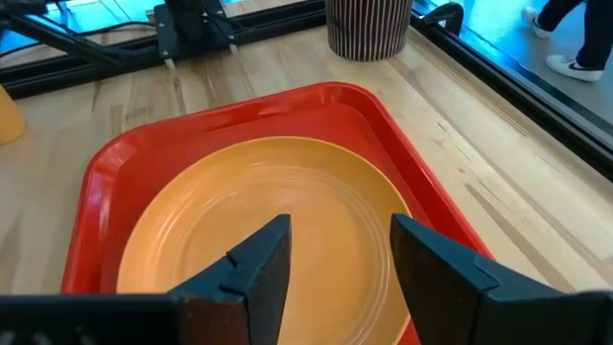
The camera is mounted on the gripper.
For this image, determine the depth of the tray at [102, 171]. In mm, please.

357

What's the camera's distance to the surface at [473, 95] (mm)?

433

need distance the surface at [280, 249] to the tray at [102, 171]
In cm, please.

35.2

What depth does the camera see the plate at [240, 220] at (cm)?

31.7

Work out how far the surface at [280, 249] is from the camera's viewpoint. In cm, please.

8.3

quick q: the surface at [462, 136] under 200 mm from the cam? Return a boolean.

False

